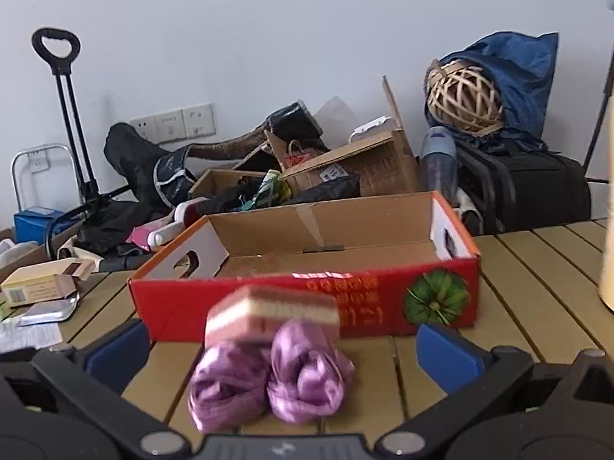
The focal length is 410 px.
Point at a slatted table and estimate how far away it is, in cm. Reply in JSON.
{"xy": [532, 270], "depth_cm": 41.7}
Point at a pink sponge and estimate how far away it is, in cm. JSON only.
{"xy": [273, 314], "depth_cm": 26.4}
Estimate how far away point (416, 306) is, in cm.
34.0
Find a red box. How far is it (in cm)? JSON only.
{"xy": [374, 308], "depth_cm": 34.8}
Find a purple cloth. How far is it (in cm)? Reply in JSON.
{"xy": [303, 380], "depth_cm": 25.4}
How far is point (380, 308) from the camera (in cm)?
34.7
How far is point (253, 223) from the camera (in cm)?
59.9
